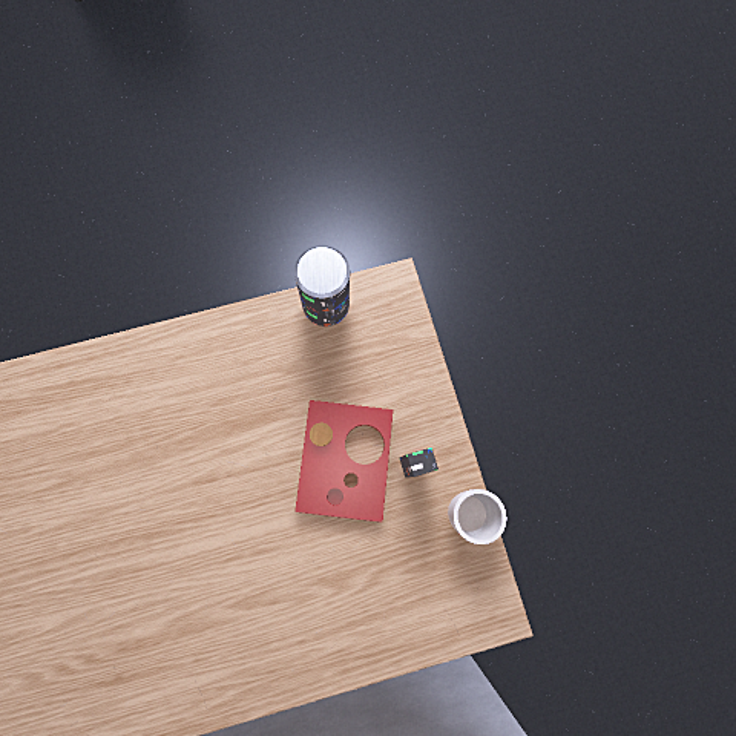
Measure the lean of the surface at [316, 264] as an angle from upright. about 90 degrees
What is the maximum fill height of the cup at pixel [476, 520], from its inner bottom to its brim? about 2 in
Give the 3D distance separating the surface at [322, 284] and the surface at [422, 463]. about 9 in
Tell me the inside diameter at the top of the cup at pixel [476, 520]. about 2 in
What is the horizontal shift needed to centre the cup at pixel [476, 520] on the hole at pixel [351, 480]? about 6 in
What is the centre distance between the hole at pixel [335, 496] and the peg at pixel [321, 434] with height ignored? about 3 in
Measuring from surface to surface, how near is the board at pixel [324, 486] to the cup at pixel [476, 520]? about 3 in
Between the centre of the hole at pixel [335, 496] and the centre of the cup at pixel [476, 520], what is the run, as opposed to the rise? about 7 in
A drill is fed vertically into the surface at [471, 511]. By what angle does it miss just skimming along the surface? about 90 degrees
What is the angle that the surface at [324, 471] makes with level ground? about 0 degrees
